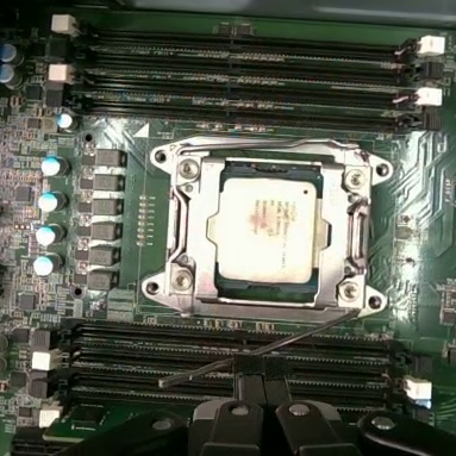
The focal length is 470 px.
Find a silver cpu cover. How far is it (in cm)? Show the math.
Position in the image: (269, 214)
Edges: (169, 222), (368, 233)
Span in the image = √((368 − 169)² + (233 − 222)²) = 199 px
True span ≈ 8.2 cm
Distance from the camera = focal length × true span ÷ span in the image = 470 × 8.2 ÷ 199 = 19.4 cm
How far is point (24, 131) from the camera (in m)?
0.204
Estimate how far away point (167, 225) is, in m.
0.201
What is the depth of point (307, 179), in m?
0.195
